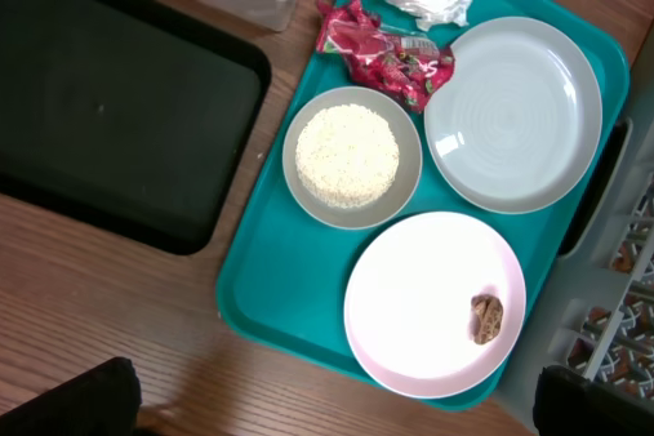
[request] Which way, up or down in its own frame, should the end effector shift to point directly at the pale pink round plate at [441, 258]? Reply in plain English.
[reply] To aim directly at the pale pink round plate at [441, 258], the end effector must shift, in its own frame, down.
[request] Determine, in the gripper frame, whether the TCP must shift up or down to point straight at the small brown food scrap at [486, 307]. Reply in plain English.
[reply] In the gripper's frame, pointing straight at the small brown food scrap at [486, 307] requires the gripper to move down.
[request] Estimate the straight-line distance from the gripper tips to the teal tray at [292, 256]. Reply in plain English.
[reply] Right now, the teal tray at [292, 256] is 310 mm from the gripper tips.
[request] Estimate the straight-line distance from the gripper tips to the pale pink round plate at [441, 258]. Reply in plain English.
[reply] Right now, the pale pink round plate at [441, 258] is 340 mm from the gripper tips.
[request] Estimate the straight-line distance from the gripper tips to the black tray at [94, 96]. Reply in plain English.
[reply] Right now, the black tray at [94, 96] is 375 mm from the gripper tips.
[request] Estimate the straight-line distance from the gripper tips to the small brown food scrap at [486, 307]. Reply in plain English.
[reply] Right now, the small brown food scrap at [486, 307] is 365 mm from the gripper tips.
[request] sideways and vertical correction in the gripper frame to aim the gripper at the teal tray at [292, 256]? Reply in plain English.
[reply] Aligning the claw with the teal tray at [292, 256] in gripper coordinates takes 44 mm to the left and 124 mm down.
